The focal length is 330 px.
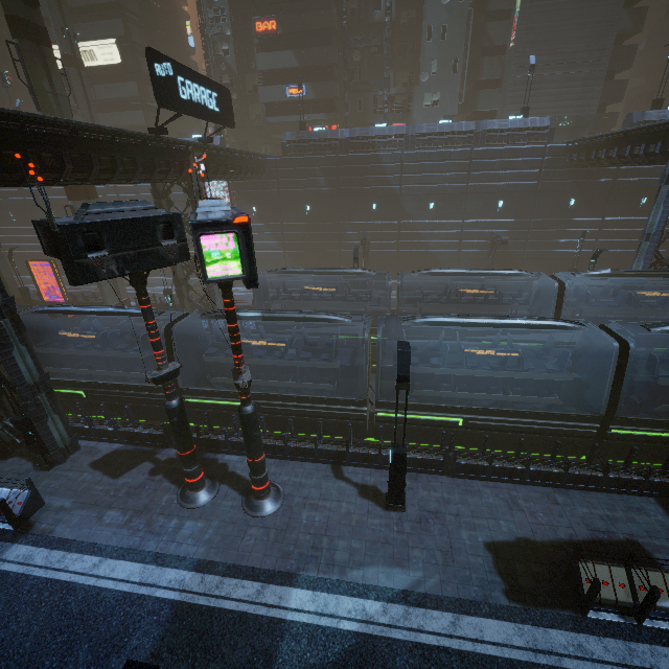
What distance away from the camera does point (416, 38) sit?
3991 cm

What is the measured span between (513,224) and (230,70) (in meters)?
36.3

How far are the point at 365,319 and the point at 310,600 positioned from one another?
45.6 ft

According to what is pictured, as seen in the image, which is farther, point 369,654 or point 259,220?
point 259,220

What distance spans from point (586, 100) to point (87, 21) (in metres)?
58.7

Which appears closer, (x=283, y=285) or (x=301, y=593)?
(x=301, y=593)

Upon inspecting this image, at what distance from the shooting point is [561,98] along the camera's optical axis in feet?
117

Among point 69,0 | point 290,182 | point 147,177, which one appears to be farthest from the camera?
point 69,0

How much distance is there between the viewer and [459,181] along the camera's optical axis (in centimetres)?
3053

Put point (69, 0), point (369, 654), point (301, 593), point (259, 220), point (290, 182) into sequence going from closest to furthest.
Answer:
point (369, 654)
point (301, 593)
point (290, 182)
point (259, 220)
point (69, 0)

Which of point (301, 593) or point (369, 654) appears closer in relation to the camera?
point (369, 654)

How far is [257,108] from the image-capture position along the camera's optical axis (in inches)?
1641

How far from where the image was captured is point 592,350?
12336mm

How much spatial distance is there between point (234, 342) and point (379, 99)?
42911mm

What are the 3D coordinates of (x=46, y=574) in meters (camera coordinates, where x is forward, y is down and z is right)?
(9.55, 6.85, -8.22)

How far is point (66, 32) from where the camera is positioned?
33531 mm

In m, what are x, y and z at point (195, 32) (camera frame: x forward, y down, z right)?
(61.28, -55.25, -25.37)

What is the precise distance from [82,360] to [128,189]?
2581 cm

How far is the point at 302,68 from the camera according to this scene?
37.0 metres

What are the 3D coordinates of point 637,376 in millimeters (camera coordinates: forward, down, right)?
(11875, 1503, 10743)

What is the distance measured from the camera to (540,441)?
1273 cm

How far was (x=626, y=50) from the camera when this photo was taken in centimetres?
3538

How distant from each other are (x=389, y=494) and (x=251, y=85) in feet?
158
